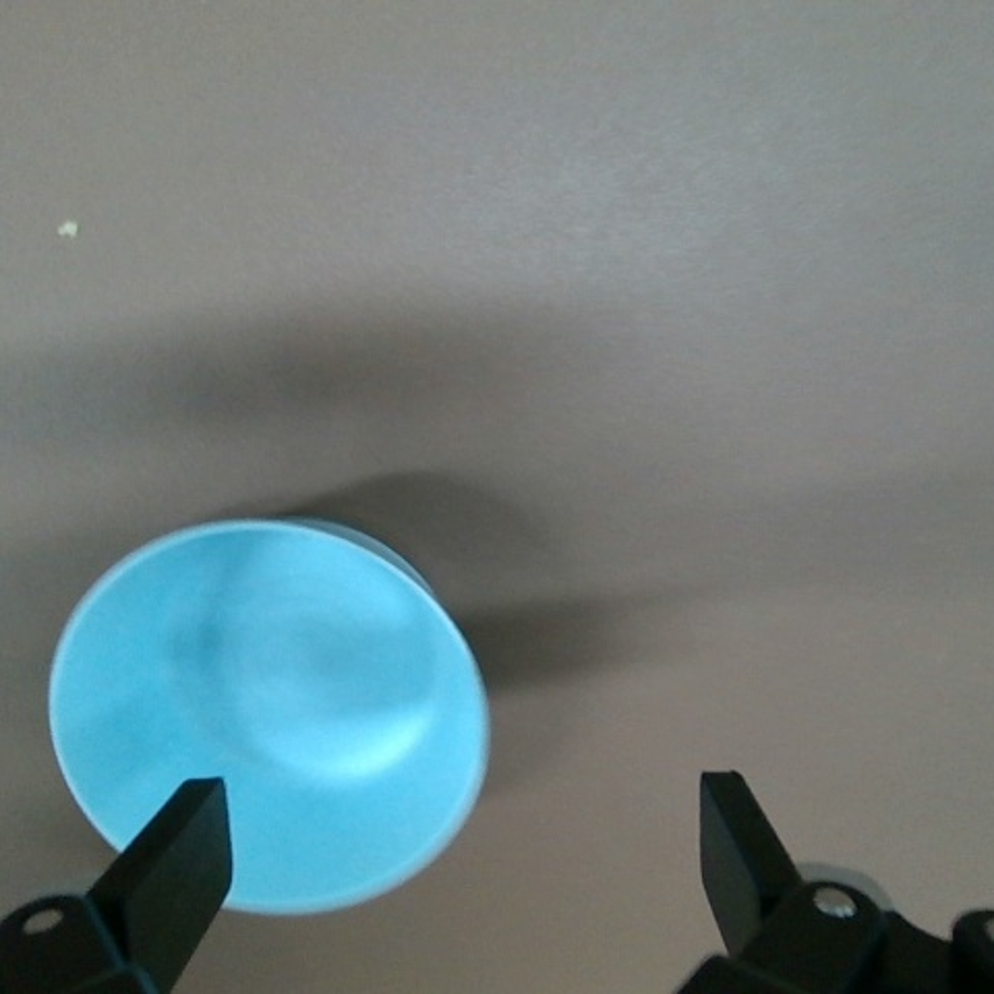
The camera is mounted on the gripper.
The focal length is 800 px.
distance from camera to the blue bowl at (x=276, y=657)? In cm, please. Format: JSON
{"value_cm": 26.1}

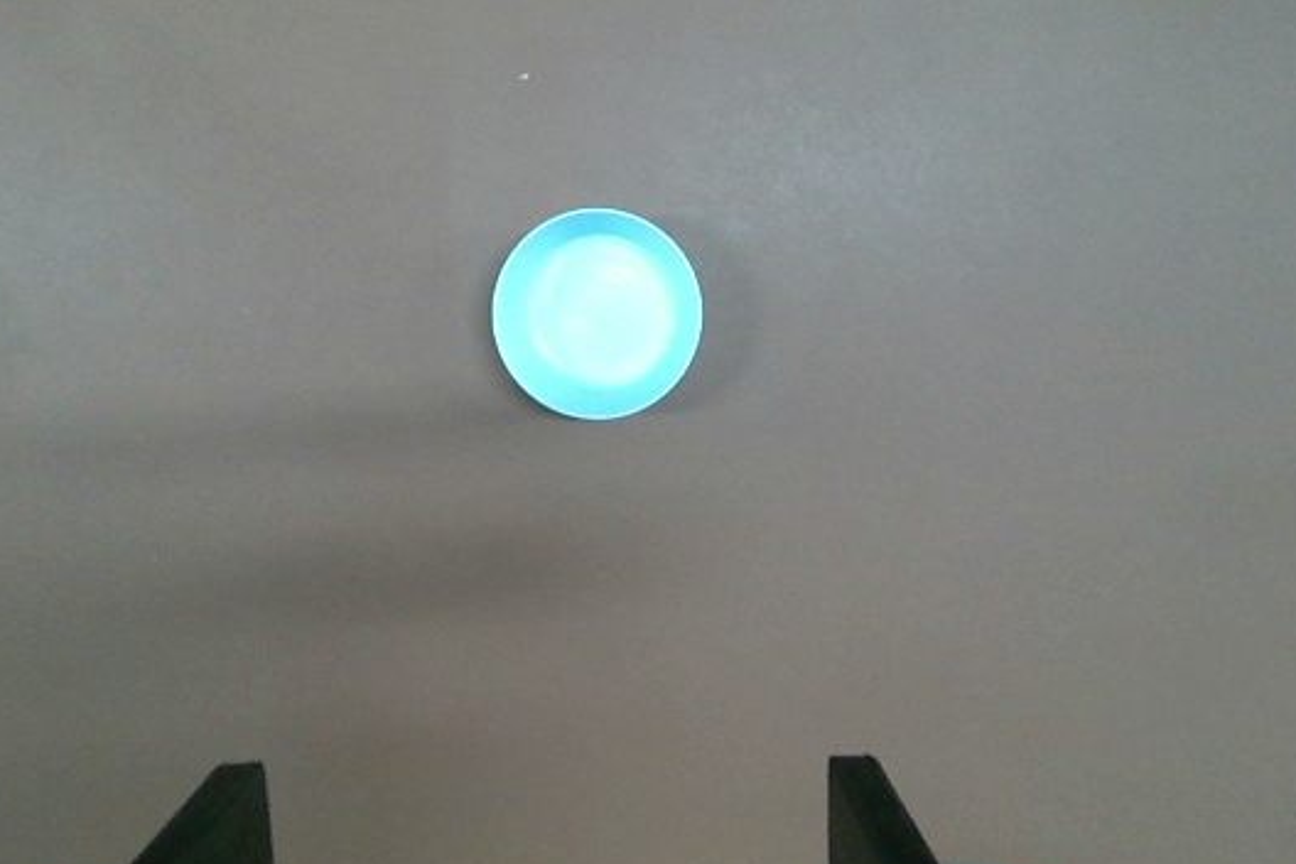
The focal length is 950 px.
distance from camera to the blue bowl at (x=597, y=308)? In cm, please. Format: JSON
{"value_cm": 57.7}

